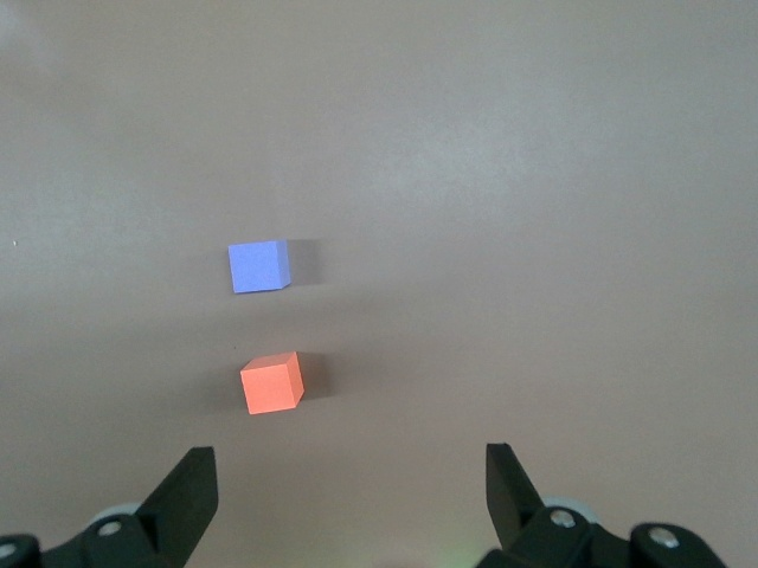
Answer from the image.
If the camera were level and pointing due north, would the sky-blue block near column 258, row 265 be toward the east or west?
west

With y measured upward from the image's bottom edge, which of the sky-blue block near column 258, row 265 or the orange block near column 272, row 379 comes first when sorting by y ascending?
the orange block

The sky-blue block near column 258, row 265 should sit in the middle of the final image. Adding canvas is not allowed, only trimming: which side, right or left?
right

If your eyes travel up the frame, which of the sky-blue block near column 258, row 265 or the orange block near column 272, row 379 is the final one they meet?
the sky-blue block

